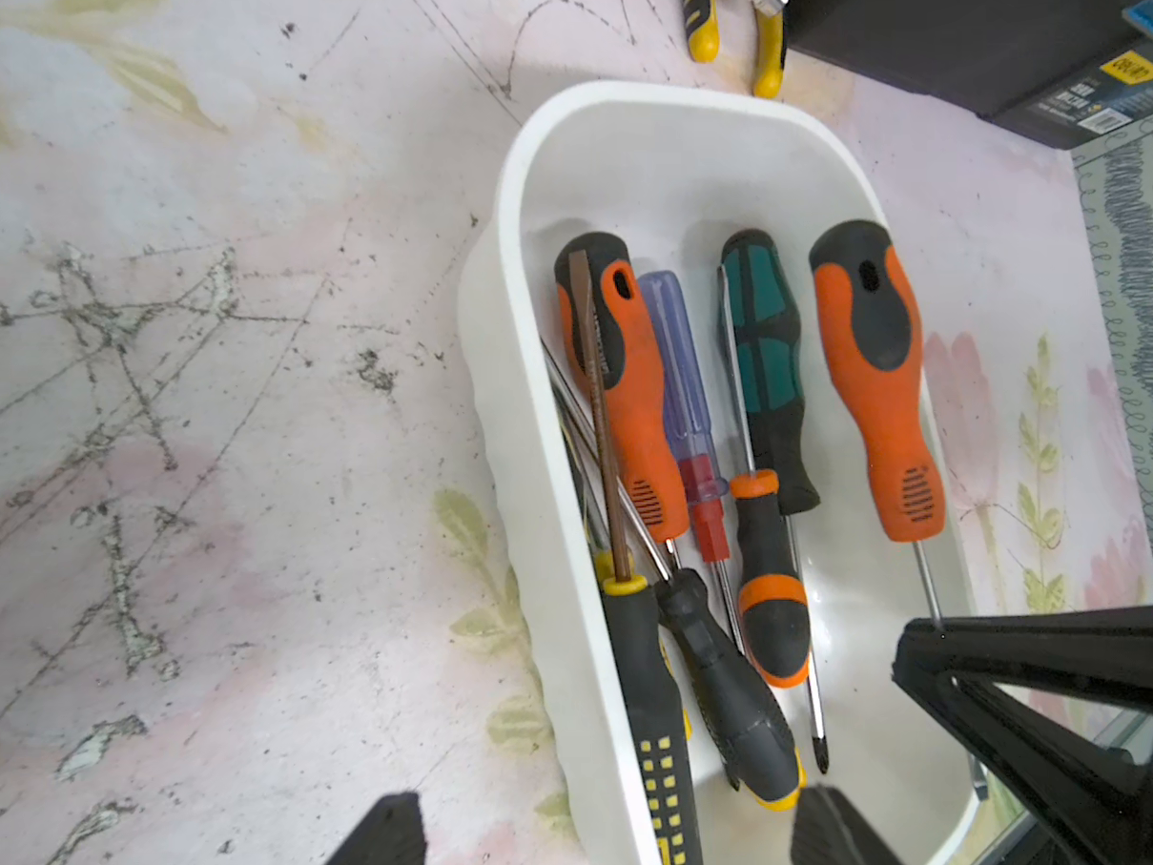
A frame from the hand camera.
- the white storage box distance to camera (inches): 8.9
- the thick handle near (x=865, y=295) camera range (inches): 6.7
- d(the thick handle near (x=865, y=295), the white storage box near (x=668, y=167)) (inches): 3.6
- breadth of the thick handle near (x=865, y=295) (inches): 0.8
